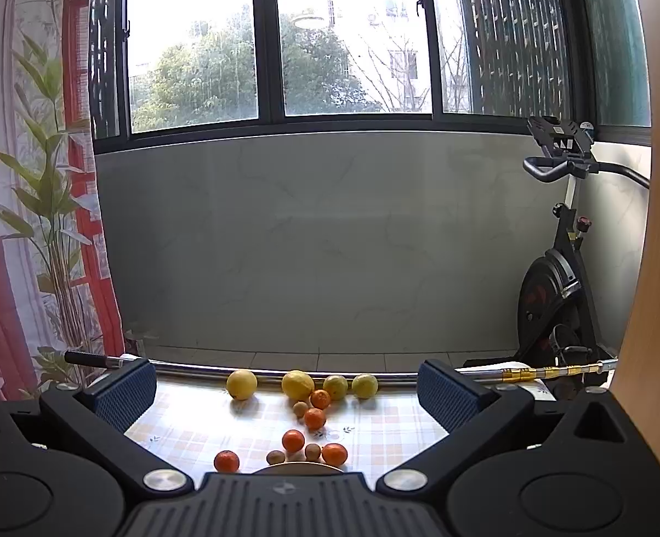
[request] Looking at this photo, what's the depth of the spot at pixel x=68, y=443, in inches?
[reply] 2.6 in.
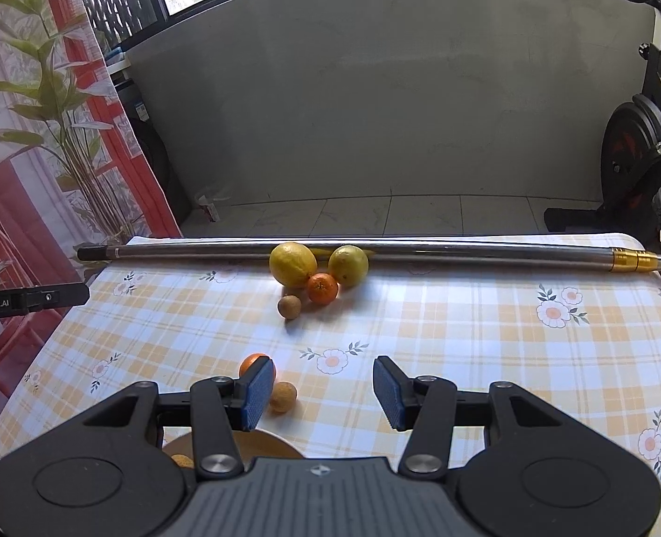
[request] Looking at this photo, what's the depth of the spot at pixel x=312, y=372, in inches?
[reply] 13.0 in.
